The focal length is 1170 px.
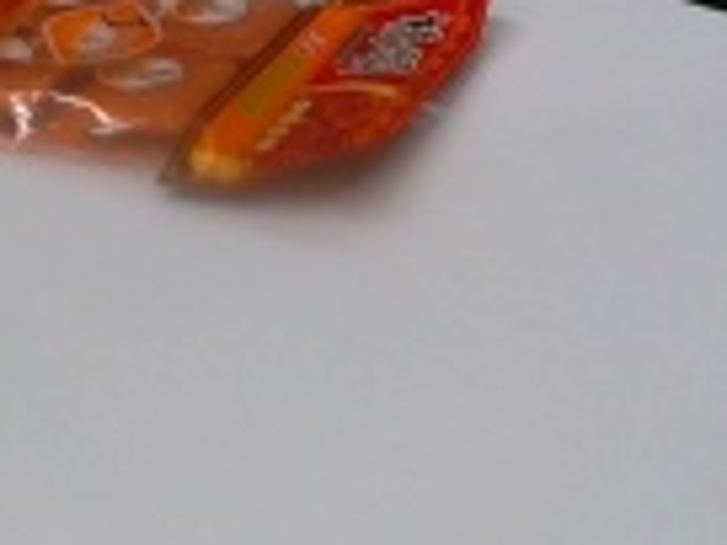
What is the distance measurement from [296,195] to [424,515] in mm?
173

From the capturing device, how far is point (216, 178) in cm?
44.9

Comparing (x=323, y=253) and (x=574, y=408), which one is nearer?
(x=574, y=408)

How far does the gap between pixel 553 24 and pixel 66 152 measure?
237 millimetres

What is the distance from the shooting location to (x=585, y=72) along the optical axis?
520 millimetres

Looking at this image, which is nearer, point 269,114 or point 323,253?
point 323,253

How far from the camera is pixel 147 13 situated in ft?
1.810

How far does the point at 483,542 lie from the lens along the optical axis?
1.006ft

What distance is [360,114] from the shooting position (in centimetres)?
47.1

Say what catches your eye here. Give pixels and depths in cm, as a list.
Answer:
- orange pack (82, 72): 51.1 cm

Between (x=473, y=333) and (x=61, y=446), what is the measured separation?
0.441 feet

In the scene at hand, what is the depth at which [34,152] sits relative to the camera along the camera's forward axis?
0.493 metres

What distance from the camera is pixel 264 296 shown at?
401 mm

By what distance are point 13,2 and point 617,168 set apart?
0.314 m

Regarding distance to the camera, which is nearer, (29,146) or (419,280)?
(419,280)

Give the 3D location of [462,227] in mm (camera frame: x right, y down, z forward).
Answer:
(35, -16, 428)

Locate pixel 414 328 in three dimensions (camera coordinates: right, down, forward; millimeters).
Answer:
(16, 18, 381)

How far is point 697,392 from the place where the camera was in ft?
1.146
